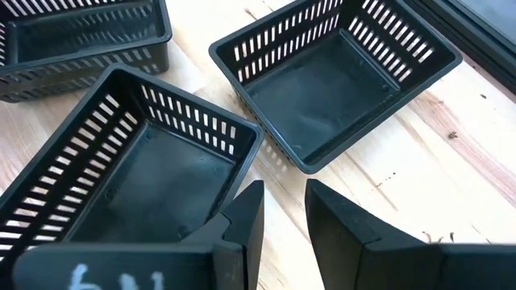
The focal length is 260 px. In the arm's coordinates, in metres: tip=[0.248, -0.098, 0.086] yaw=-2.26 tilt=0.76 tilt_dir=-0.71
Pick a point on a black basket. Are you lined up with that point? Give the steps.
Black basket: at (138, 174)
Where the gripper would land, going straight down: (271, 223)
Error right in the picture ≈ -0.108 m
Error up in the picture ≈ 0.037 m
Picture right, in the arm's axes = (cos(yaw), sin(yaw)) = (cos(-2.26), sin(-2.26)) = (-0.636, -0.772)
Picture up, in the arm's axes = (-sin(yaw), cos(yaw)) = (0.772, -0.636)
Move = error right · picture right + error up · picture up = -0.108 · (-0.636, -0.772) + 0.037 · (0.772, -0.636) = (0.097, 0.060) m
Target = tip + move = (0.248, -0.098) + (0.097, 0.060) = (0.345, -0.038) m
Length of the move = √(0.097² + 0.060²) = 0.114 m
Lined up (within 0.02 m)? 0.114 ≥ 0.02, so no
